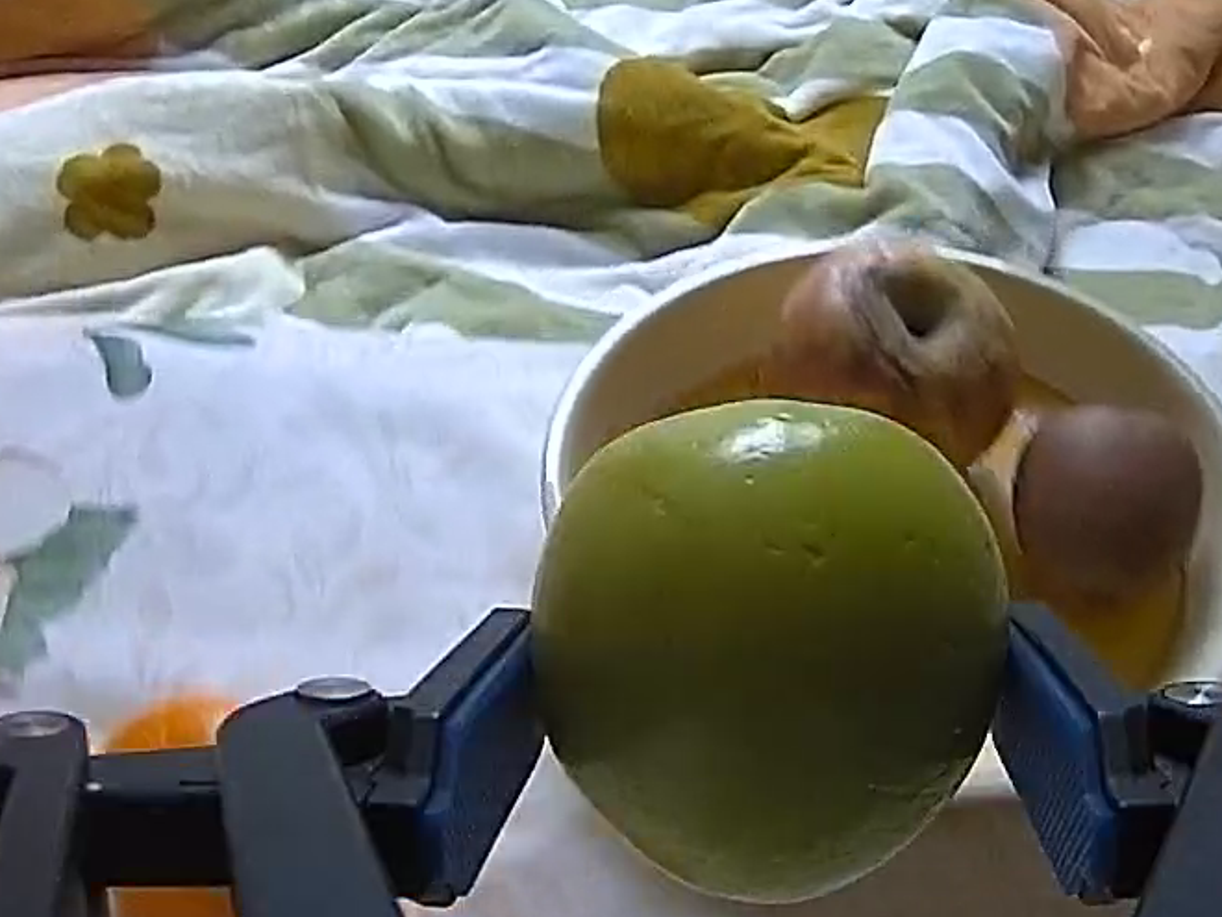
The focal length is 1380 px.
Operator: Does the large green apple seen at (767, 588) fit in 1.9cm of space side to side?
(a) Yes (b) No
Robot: b
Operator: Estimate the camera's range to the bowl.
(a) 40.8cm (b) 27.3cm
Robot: a
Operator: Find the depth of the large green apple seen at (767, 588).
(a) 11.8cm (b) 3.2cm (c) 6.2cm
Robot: a
